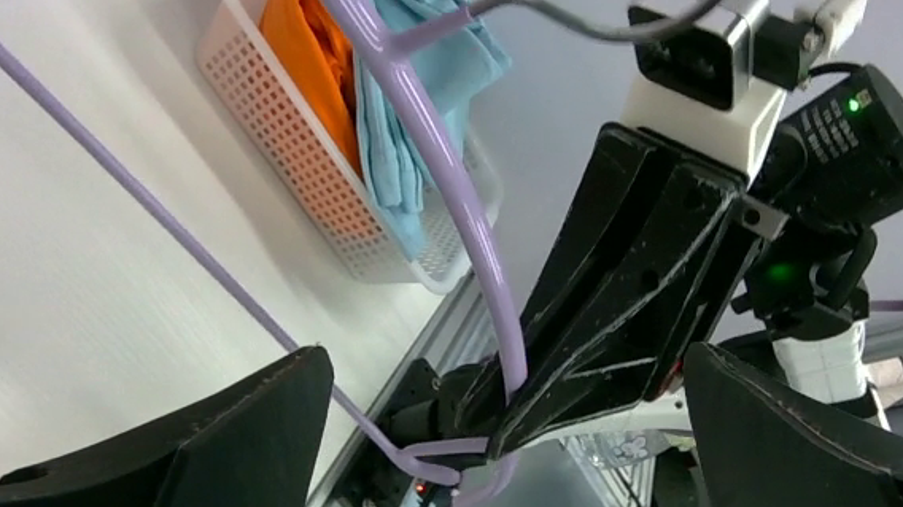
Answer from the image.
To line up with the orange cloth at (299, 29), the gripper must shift left.
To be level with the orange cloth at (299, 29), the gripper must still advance 15.5 inches.
